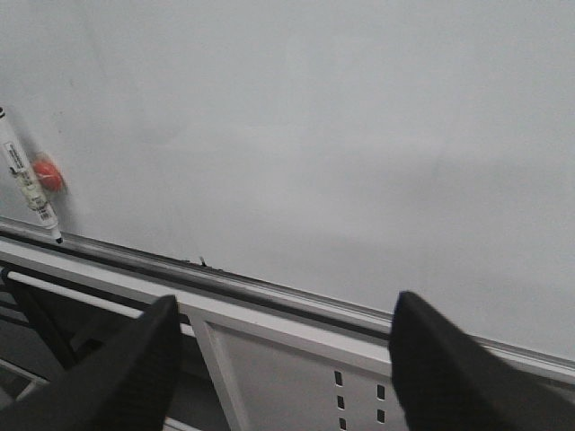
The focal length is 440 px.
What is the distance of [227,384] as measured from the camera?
0.493 m

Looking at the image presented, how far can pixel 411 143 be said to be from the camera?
0.751ft

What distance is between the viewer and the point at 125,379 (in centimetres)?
7.8

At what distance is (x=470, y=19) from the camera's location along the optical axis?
0.611 feet

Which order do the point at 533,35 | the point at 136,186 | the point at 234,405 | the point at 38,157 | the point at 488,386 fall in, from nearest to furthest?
the point at 488,386
the point at 533,35
the point at 136,186
the point at 38,157
the point at 234,405

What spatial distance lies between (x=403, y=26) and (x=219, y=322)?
0.311 m

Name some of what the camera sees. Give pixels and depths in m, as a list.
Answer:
- board (314, 118): 0.243 m

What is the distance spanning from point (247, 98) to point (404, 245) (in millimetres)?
130

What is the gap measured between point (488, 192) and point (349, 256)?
10.1 cm

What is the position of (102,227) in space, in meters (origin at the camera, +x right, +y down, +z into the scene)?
(-0.170, 0.019, 0.401)

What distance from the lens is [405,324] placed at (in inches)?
4.08

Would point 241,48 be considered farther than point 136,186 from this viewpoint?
No

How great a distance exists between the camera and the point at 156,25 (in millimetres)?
249

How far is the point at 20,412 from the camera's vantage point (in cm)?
6.5

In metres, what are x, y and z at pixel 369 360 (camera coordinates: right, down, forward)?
(0.063, 0.123, 0.353)

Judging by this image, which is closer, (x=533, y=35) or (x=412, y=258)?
(x=533, y=35)

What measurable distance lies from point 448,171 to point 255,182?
0.122 m

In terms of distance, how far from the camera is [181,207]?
0.337 m
